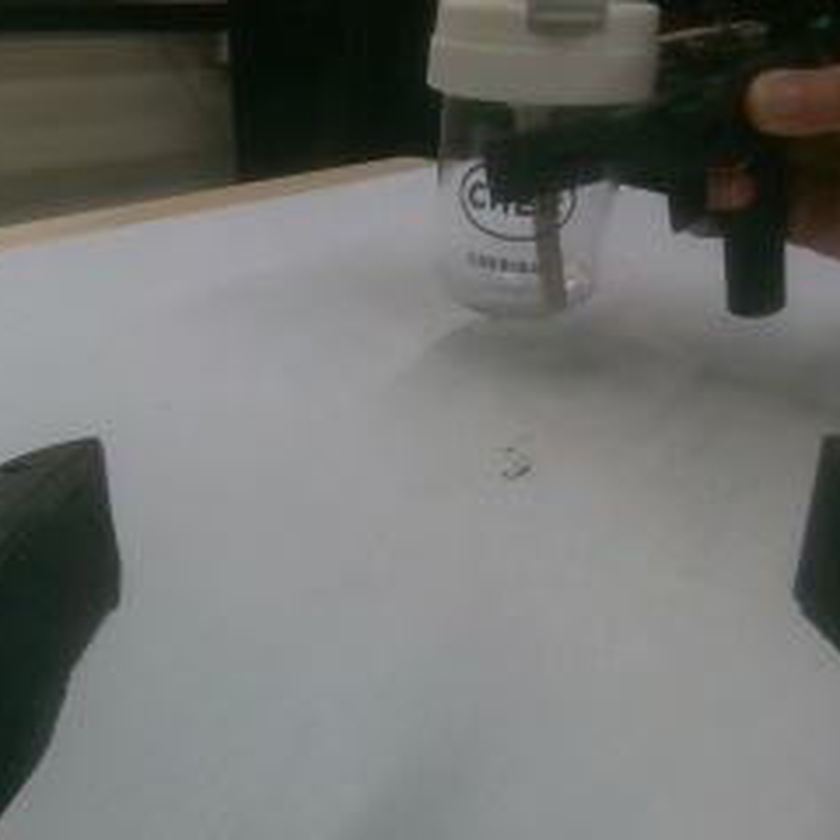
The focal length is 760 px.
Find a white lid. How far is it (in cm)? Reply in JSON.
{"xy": [575, 61], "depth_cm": 24.9}
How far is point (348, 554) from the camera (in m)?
0.218
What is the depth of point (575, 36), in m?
0.247
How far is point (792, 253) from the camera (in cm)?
51.3
